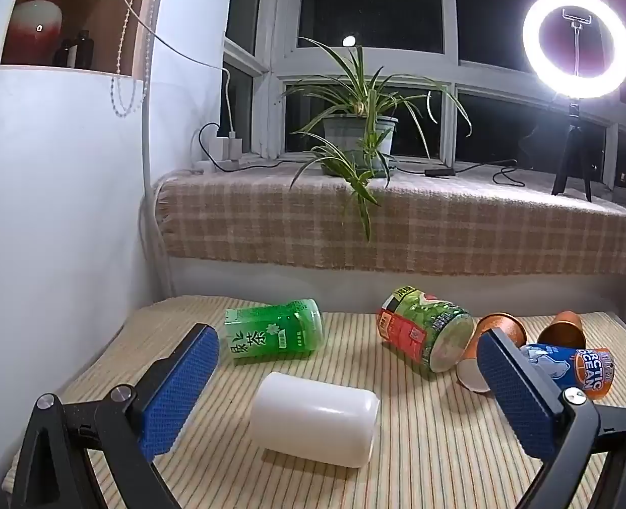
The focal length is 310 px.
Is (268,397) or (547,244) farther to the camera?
(547,244)

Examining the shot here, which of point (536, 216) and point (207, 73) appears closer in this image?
point (536, 216)

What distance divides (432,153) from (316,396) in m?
1.150

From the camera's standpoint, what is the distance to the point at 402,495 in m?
0.192

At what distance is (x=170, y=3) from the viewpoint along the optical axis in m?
0.412

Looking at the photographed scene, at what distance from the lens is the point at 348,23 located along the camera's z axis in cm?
98.8

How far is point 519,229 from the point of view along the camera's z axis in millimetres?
422

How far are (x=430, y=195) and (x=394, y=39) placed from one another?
37.24 inches

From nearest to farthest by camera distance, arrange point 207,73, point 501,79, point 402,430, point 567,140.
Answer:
point 402,430, point 567,140, point 207,73, point 501,79

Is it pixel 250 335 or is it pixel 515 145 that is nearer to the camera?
pixel 250 335

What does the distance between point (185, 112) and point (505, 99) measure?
1.186 m

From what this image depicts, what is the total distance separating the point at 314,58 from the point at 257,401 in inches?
47.23

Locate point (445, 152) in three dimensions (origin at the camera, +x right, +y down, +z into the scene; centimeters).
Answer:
(51.8, -40.5, 109.9)

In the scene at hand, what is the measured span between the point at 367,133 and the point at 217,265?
0.333 metres

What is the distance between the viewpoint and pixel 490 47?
905 millimetres

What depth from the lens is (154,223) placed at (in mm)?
509

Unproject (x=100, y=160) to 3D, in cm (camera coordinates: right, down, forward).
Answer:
(-33.8, -14.0, 38.6)

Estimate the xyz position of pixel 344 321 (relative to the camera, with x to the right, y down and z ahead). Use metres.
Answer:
(0.047, 0.101, 0.461)

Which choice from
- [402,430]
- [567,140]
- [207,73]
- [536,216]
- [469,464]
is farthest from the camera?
[207,73]

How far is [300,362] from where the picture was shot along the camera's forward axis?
37.0 cm

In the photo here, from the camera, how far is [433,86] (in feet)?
3.333

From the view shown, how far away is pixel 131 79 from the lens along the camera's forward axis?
1.333 ft

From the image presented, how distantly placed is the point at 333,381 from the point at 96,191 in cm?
43.6
